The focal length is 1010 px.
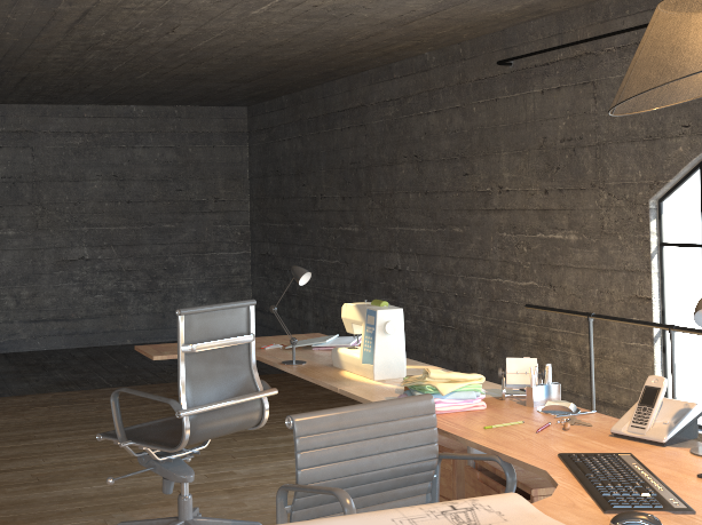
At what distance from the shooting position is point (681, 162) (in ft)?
17.3

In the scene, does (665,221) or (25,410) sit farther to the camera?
(665,221)

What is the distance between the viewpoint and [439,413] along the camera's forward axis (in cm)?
325

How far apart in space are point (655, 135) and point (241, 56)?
3.24m

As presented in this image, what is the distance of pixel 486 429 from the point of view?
3.03 m

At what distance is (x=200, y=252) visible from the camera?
36.7 feet

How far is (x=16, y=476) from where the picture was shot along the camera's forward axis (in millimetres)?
5301

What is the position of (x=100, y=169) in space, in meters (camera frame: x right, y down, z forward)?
(-2.70, -0.99, 10.66)

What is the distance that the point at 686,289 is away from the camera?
28.5 metres

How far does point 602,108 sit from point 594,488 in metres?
3.78

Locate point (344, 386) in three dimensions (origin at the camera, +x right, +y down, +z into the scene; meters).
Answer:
(-0.03, 0.45, 3.74)

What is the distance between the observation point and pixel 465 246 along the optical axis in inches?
284

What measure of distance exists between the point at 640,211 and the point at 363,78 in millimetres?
3545

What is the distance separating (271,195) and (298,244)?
878 millimetres

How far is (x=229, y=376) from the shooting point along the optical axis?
4090mm

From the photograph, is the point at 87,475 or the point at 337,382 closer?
the point at 337,382

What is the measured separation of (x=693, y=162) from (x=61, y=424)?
13.6 feet

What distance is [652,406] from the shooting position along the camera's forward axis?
114 inches

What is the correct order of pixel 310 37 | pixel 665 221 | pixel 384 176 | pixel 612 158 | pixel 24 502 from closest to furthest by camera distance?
pixel 24 502
pixel 612 158
pixel 310 37
pixel 384 176
pixel 665 221

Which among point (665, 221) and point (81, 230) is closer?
point (81, 230)

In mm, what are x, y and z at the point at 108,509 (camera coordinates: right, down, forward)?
(-1131, 1149, 4733)

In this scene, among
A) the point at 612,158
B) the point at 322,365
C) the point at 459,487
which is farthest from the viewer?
the point at 612,158

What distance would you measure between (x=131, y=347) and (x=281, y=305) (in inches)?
65.3
